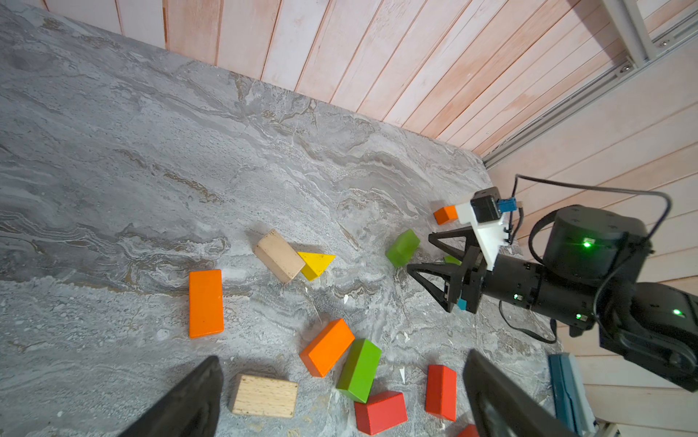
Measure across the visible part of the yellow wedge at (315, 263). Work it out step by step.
True size: about 3.2 cm
Edges: (314, 279), (316, 253)
Apparent size = sqrt((316 - 314)^2 + (279 - 253)^2) = 26 px
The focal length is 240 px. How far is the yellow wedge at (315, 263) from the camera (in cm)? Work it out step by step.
Distance from the camera = focal length * true size / apparent size = 240 * 3.2 / 26 = 29.5 cm
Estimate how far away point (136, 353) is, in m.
0.223
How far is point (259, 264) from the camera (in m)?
0.307
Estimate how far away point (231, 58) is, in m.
0.392
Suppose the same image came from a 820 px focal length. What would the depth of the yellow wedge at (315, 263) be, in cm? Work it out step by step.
Distance from the camera = focal length * true size / apparent size = 820 * 3.2 / 26 = 100.9 cm
